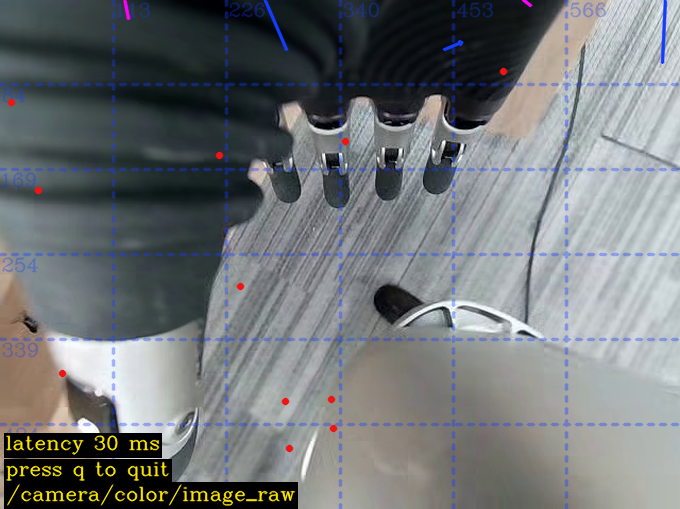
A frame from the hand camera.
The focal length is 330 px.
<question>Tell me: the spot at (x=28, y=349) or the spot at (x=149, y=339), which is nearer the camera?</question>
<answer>The spot at (x=149, y=339)</answer>
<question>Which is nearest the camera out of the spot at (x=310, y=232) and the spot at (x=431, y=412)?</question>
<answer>The spot at (x=431, y=412)</answer>
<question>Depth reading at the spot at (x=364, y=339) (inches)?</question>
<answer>~24.0 inches</answer>
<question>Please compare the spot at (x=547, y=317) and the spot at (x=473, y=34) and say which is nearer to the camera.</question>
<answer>The spot at (x=473, y=34)</answer>
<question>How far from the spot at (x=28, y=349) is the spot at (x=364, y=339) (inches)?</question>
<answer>~25.4 inches</answer>
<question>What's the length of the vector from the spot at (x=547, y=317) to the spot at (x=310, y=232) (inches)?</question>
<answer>~17.2 inches</answer>
